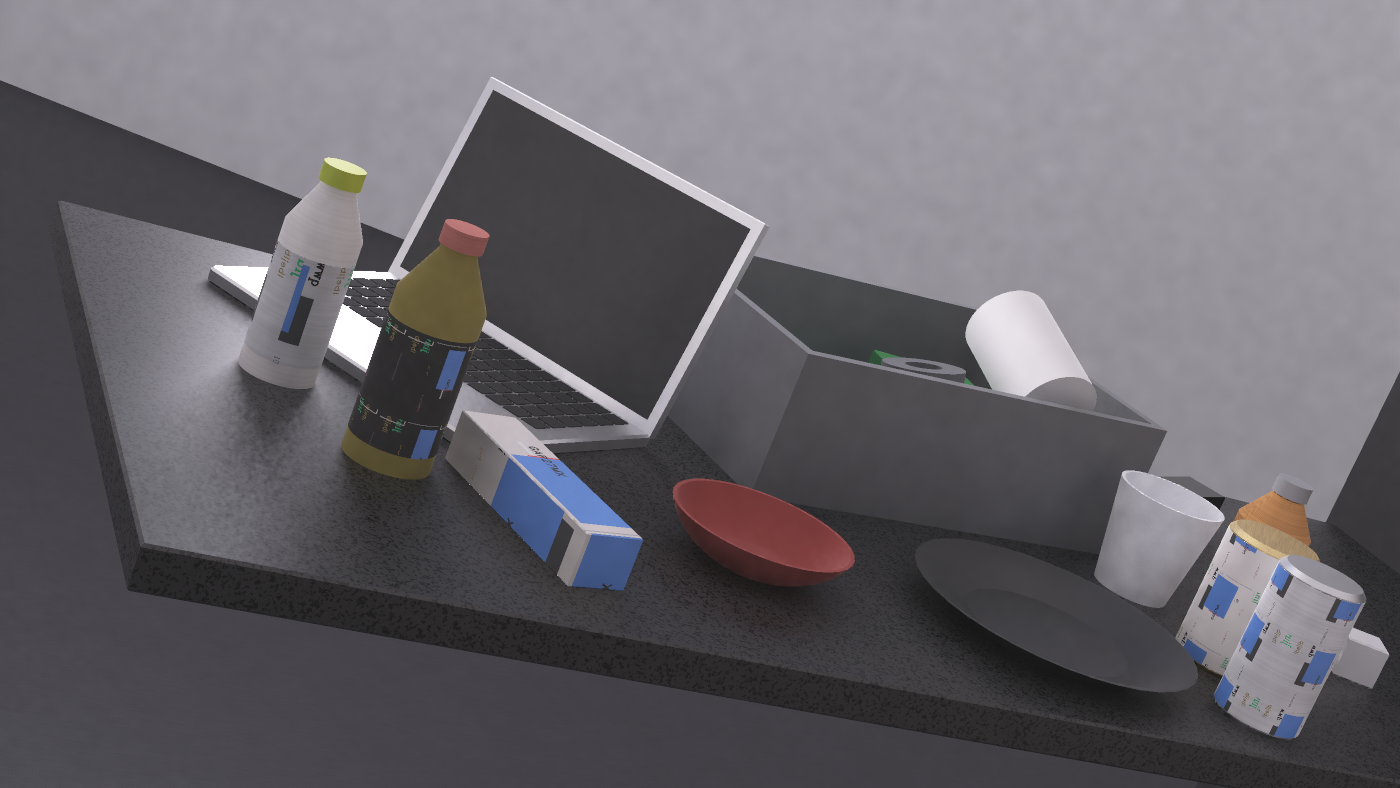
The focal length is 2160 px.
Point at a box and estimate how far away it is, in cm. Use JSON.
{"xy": [544, 501], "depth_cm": 136.9}
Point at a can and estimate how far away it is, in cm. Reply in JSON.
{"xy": [1289, 647], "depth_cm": 153.6}
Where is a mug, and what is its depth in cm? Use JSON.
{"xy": [1027, 351], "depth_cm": 179.0}
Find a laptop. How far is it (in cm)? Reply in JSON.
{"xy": [562, 276], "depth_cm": 171.2}
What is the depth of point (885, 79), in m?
4.54
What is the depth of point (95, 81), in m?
4.70
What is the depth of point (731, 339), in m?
1.69
